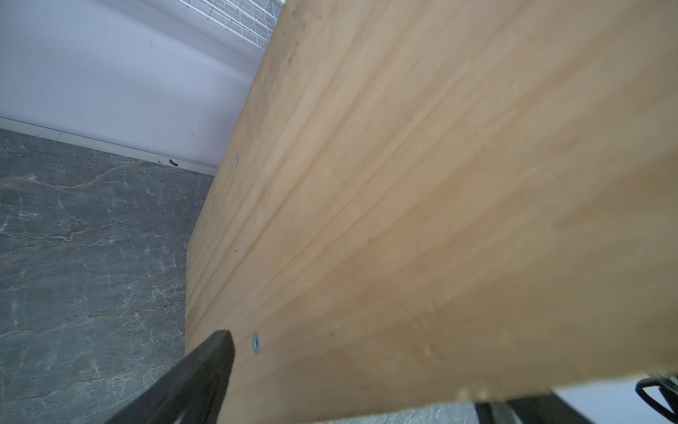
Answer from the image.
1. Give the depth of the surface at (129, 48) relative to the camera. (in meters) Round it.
0.28 m.
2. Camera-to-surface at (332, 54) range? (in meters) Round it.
I'd say 0.10 m.
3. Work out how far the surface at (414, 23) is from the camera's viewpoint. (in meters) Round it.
It's about 0.06 m away.
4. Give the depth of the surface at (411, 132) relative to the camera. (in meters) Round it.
It's about 0.06 m away.
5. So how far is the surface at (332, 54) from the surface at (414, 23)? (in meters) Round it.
About 0.04 m.
